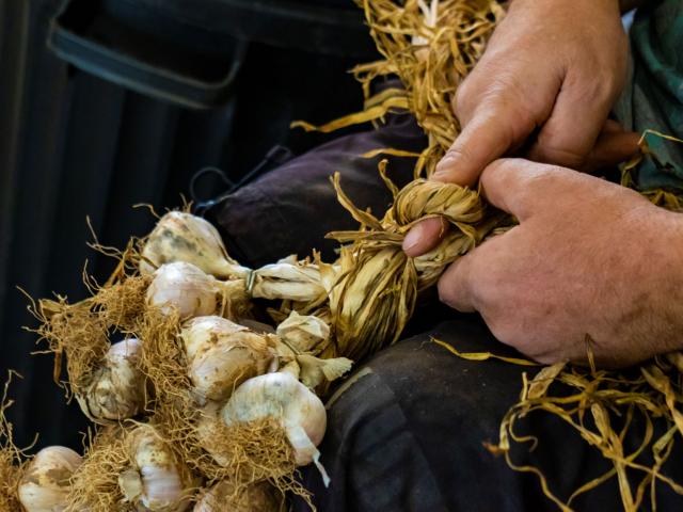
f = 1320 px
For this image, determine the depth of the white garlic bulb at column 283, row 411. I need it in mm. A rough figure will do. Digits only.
836
